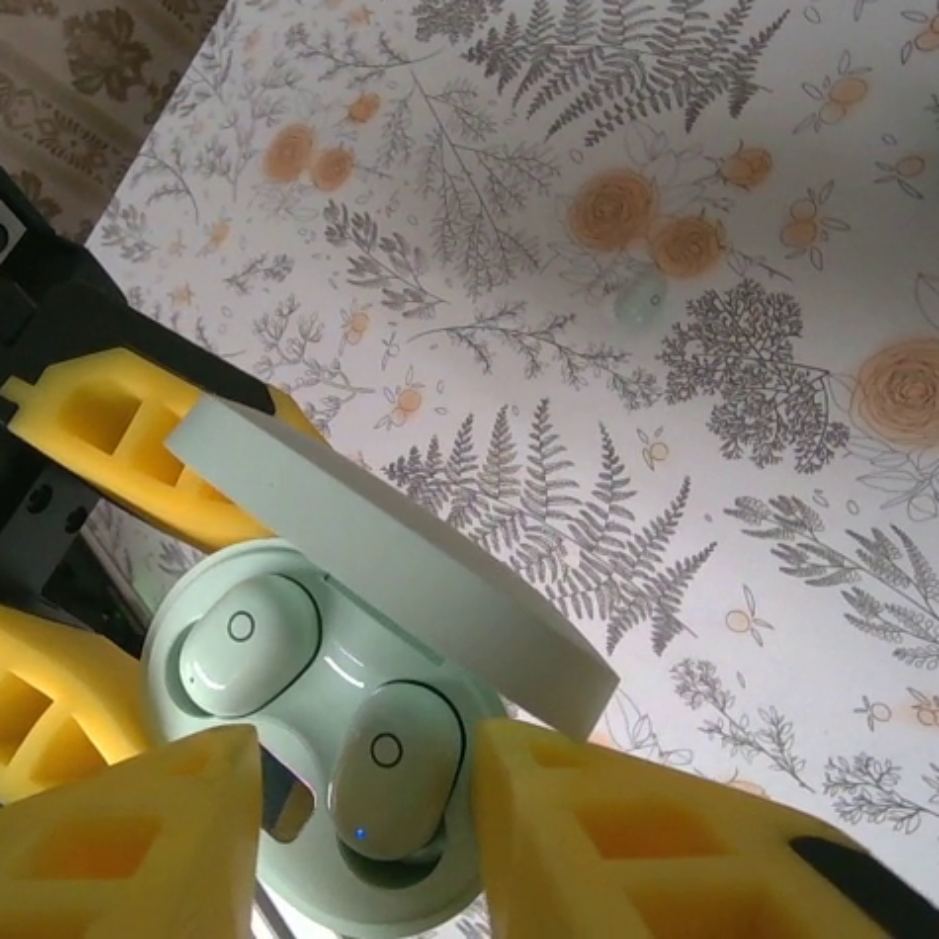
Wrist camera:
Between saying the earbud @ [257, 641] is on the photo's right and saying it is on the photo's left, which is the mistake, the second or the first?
the first

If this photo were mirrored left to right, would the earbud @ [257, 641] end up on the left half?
no

